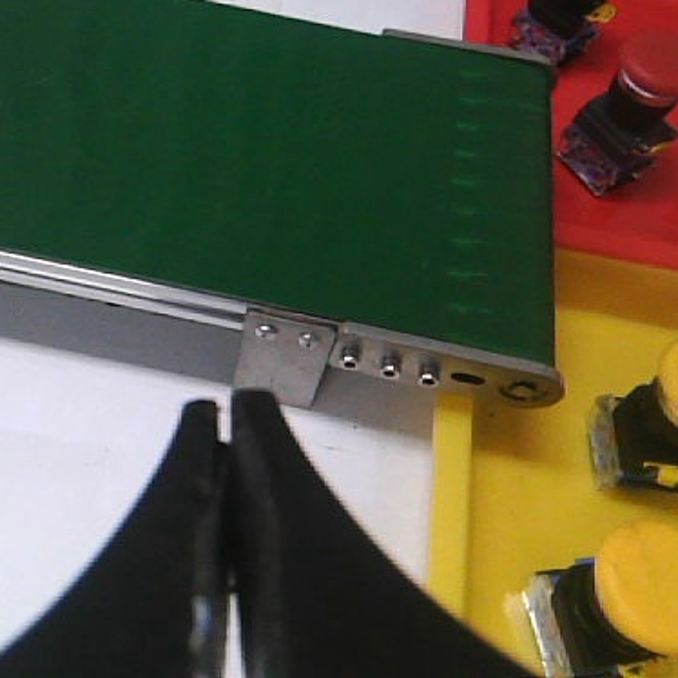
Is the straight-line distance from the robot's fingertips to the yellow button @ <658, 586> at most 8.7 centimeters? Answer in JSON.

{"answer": false}

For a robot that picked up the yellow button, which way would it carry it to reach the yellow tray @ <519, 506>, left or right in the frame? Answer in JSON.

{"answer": "left"}

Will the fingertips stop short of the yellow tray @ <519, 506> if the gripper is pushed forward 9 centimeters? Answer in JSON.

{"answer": true}

